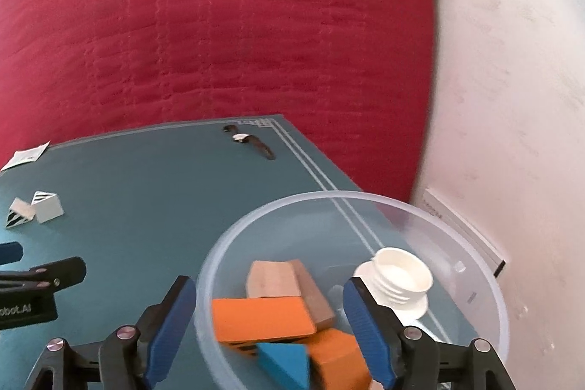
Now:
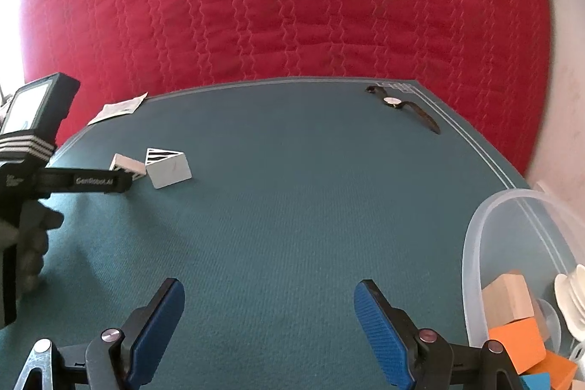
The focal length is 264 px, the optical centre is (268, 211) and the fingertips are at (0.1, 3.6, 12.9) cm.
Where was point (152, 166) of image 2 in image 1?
[36, 205]
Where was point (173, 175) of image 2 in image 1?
[50, 212]
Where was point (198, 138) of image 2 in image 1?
[78, 181]
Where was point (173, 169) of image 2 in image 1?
[50, 208]
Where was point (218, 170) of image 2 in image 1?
[82, 207]
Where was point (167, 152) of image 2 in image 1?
[47, 194]
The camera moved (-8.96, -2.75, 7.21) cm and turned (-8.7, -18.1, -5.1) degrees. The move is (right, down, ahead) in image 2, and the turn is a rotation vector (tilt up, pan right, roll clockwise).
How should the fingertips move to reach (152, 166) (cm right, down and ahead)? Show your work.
Match in image 1: (36, 205)
Lens distortion: too large to triangulate
Depth by eye ~ 23.6 cm
Right of the camera ~ -11.3 cm
Down from the camera ~ -4.4 cm
From the fingertips = (right, down, depth) - fingertips = (-11.3, -4.4, 23.6) - (0.1, 3.6, 12.9) = (-11.4, -8.0, 10.7) cm
Would closing now pinch that exact spot? no
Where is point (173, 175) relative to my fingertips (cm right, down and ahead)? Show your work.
Match in image 1: (50, 212)
Lens distortion: too large to triangulate
Depth by eye ~ 25.0 cm
Right of the camera ~ -9.6 cm
Down from the camera ~ -3.6 cm
From the fingertips = (right, down, depth) - fingertips = (-9.6, -3.6, 25.0) - (0.1, 3.6, 12.9) = (-9.7, -7.2, 12.1) cm
Would closing now pinch that exact spot? no
